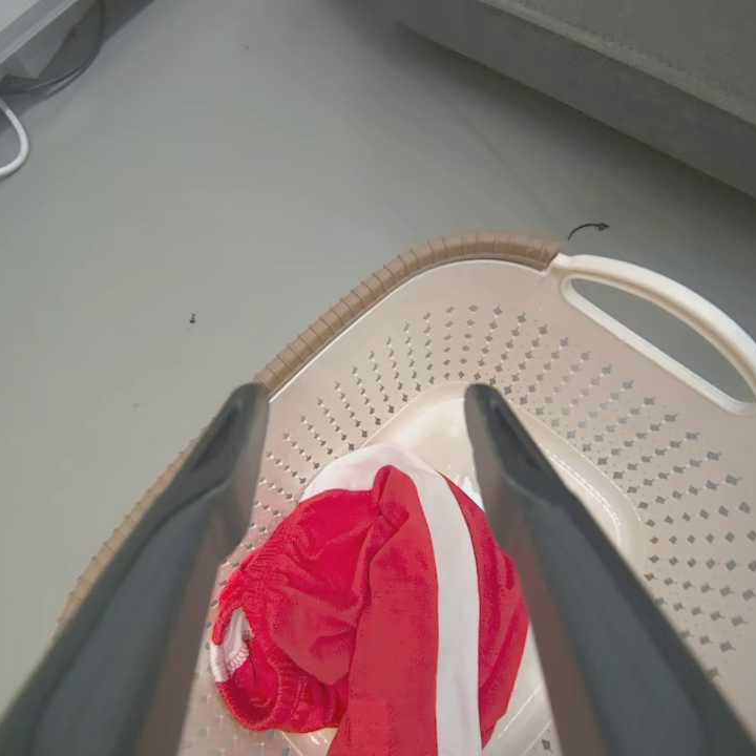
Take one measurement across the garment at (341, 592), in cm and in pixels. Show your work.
Actual size ≈ 16.5 cm
Edge pixels: (244, 562), (522, 650)
Size in the image = √((522 − 244)² + (650 − 562)²) = 292 px
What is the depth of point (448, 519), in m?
0.293
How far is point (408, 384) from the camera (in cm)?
32.0
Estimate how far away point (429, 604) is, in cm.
26.2
